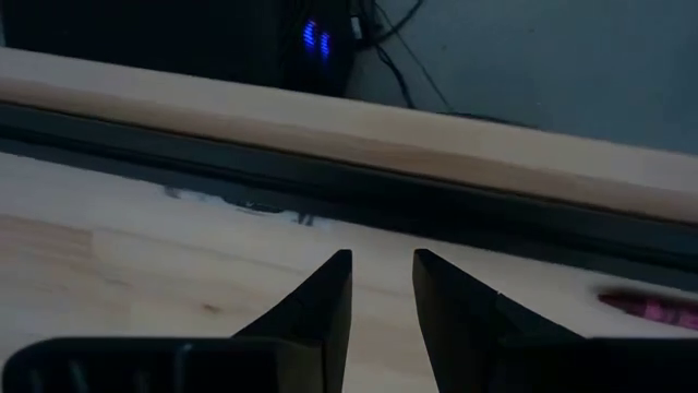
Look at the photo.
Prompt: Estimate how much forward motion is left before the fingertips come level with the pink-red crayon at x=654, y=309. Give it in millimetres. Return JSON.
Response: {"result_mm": 14}

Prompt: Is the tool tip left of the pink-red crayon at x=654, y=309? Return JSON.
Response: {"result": true}

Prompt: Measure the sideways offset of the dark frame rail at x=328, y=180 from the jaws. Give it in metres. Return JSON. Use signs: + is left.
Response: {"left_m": 0.020}

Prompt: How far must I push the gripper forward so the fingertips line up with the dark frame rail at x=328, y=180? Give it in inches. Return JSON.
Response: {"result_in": 1.3}

